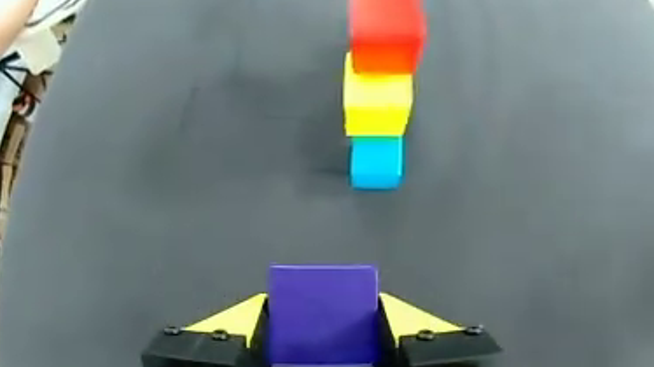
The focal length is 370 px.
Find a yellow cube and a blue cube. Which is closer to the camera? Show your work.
Yellow cube: pixel (376, 98), depth ≈ 16.5 cm
Blue cube: pixel (376, 156), depth ≈ 21.7 cm
Compare the depths: 16.5 < 21.7
Closer to the camera: yellow cube
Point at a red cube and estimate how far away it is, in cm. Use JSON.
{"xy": [383, 4], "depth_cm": 15.0}
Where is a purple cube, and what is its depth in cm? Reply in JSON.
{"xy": [322, 304], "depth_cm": 10.5}
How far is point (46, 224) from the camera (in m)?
0.251
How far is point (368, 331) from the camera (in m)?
0.101
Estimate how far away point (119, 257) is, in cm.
23.9
